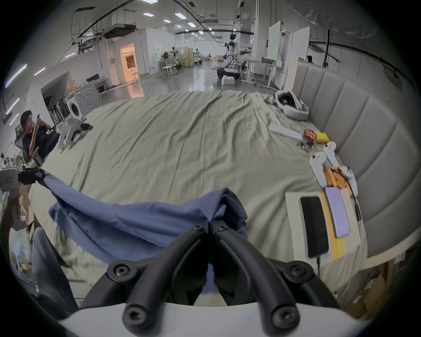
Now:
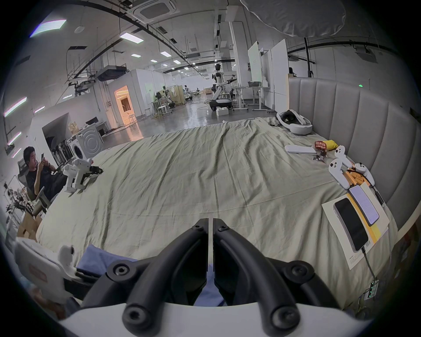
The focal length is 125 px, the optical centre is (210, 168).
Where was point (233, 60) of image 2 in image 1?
[252, 34]
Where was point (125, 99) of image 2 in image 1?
[131, 56]
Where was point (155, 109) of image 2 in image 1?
[160, 68]
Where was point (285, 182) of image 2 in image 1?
[253, 159]
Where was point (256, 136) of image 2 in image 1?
[245, 109]
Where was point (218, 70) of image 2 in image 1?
[232, 39]
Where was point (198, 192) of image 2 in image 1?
[164, 152]
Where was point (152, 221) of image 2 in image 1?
[120, 173]
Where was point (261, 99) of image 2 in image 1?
[271, 77]
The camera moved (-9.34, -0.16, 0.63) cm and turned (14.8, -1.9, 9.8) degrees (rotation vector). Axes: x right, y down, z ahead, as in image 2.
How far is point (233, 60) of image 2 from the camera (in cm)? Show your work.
In image 1: (252, 34)
Lens distortion: too large to triangulate
Depth by eye ≈ 485.6 cm
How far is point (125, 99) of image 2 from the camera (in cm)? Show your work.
In image 1: (131, 56)
Lens distortion: too large to triangulate
Depth by eye ≈ 524.1 cm
